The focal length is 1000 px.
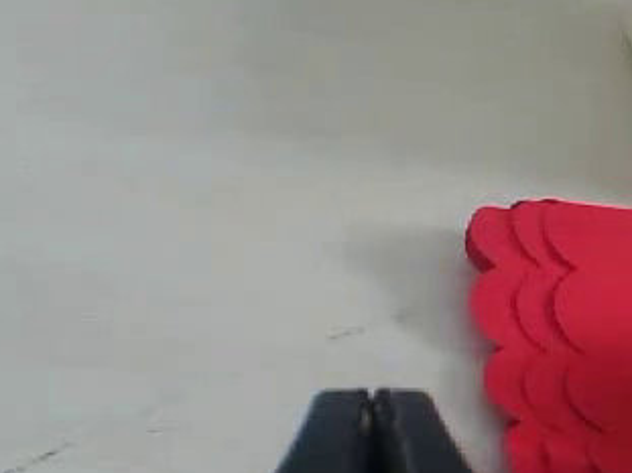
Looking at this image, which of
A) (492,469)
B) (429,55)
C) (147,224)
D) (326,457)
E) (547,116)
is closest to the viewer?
(326,457)

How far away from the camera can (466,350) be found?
0.381m

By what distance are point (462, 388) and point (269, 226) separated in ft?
0.384

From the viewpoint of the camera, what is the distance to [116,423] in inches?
13.54

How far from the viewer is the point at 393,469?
0.315 feet

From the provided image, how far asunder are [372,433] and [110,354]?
27.8 cm

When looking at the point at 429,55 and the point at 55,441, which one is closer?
the point at 55,441

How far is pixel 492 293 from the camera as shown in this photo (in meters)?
0.389

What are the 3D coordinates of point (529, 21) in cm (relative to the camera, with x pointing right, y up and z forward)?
(13.2, 13.4, 61.0)

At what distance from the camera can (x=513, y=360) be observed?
36.8 cm

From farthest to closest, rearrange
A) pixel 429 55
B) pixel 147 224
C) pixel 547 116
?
pixel 429 55
pixel 547 116
pixel 147 224

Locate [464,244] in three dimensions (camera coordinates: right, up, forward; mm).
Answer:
(65, -4, 432)

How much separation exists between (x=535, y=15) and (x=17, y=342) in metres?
0.390

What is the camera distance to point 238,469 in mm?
331

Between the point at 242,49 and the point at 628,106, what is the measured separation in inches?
8.47

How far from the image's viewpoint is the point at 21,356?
0.366 metres

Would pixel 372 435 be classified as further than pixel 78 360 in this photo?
No

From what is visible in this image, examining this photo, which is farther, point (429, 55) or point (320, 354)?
point (429, 55)

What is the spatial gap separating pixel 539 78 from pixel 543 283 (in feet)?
0.659

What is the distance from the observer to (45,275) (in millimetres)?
401

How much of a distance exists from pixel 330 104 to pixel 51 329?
202 mm

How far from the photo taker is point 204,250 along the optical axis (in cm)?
41.8

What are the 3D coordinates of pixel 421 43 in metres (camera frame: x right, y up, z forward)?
(0.062, 0.113, 0.579)
